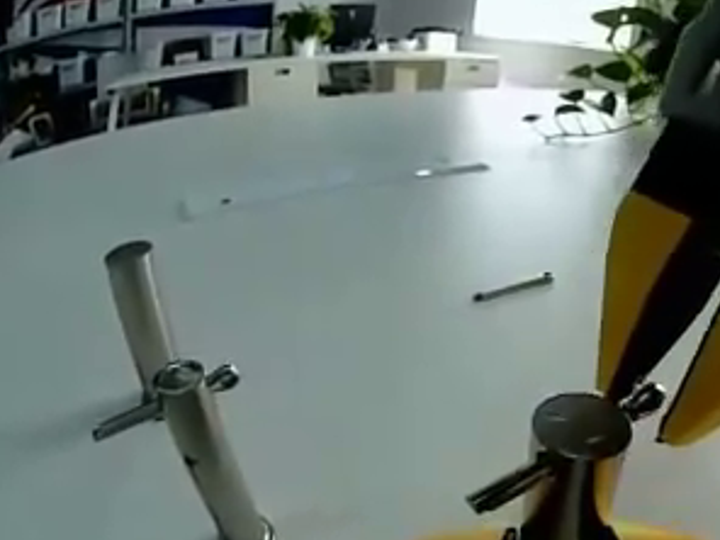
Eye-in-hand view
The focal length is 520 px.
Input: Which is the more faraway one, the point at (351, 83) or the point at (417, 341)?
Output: The point at (351, 83).
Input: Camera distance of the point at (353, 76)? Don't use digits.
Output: Four hundred twenty-seven centimetres.
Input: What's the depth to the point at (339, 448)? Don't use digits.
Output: Seventeen centimetres.
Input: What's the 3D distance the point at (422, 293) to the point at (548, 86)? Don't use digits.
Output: Three hundred sixty-seven centimetres.
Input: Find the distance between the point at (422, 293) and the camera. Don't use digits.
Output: Twenty-seven centimetres.
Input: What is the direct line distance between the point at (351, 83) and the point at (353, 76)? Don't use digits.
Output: Seven centimetres.
